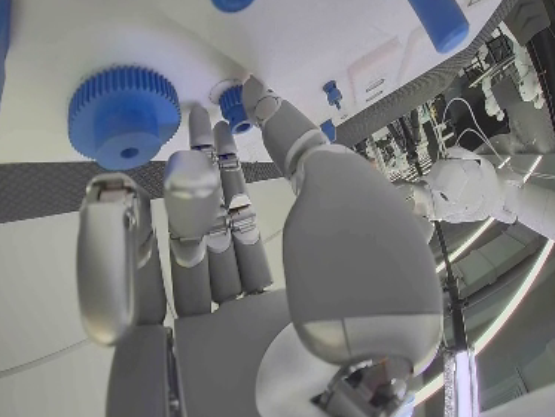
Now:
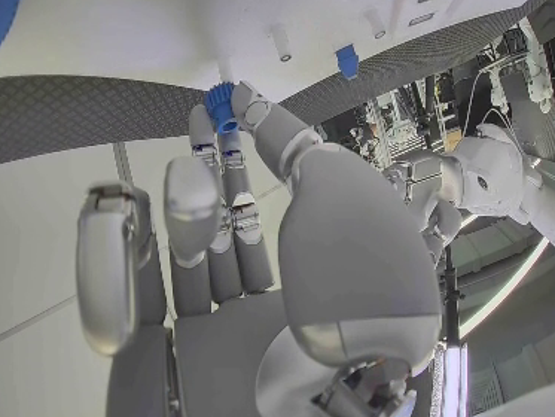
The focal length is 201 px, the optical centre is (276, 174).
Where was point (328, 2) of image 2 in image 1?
[307, 108]
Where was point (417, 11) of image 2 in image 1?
[370, 92]
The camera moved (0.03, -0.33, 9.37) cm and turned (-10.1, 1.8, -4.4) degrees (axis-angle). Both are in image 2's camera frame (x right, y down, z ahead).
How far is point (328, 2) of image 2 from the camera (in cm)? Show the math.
In image 1: (307, 108)
Lens distortion: too large to triangulate
Depth by eye ≈ 10.9 cm
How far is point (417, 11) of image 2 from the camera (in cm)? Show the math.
In image 1: (370, 92)
Lens distortion: too large to triangulate
Depth by eye ≈ 12.4 cm
